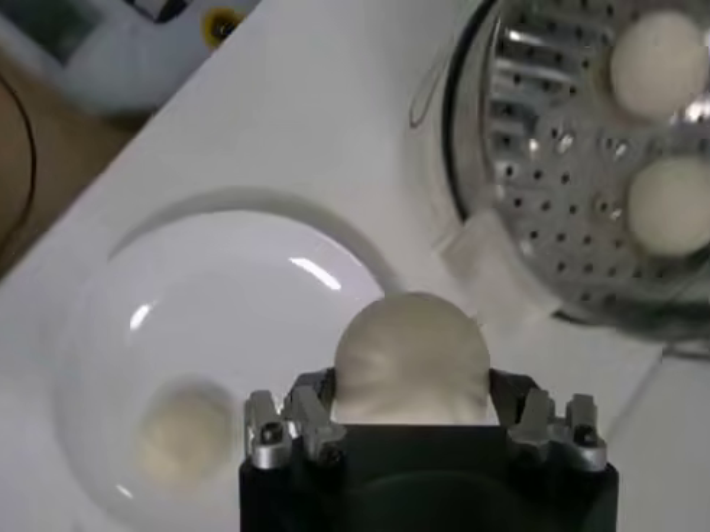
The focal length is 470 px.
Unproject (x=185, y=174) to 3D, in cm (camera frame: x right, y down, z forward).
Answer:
(-15.7, -8.6, 45.5)

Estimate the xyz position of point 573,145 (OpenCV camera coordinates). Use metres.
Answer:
(0.175, -0.097, 0.366)

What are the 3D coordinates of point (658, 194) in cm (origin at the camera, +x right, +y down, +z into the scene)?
(23.6, -5.6, 35.0)

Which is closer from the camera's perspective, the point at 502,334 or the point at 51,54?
the point at 502,334

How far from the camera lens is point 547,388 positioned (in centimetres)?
53.3

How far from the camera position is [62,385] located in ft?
1.440

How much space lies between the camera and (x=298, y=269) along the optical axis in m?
0.466

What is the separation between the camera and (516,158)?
14.11 inches

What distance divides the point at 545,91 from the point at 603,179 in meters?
0.086

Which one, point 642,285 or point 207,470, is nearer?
point 642,285

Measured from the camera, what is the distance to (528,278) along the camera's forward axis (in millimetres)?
300

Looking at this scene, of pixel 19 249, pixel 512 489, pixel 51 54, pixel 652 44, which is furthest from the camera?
pixel 19 249

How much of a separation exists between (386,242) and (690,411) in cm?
44.5

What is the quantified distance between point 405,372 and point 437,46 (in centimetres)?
40.0

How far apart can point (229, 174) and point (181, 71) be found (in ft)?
1.965

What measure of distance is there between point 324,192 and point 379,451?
1.163 feet

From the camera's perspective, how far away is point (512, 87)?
13.95 inches

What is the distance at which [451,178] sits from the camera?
0.340 metres

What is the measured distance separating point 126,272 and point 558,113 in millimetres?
393

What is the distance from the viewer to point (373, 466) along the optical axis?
0.479 feet

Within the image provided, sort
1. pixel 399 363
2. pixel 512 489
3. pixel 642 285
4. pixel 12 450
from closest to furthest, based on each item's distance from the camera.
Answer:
pixel 512 489
pixel 399 363
pixel 642 285
pixel 12 450

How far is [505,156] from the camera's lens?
357mm

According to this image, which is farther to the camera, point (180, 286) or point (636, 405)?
point (636, 405)
